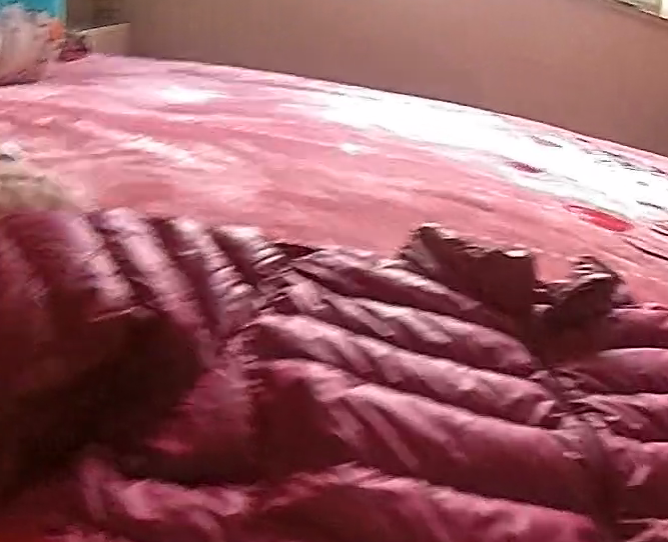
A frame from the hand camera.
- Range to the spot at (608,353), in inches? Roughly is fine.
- 18 in
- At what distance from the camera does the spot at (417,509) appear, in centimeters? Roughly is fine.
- 28 cm
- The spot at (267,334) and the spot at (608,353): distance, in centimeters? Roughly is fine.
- 22 cm
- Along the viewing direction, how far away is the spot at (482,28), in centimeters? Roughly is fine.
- 237 cm
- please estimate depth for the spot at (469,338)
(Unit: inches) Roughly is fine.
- 17 in
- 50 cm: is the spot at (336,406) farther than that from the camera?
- No
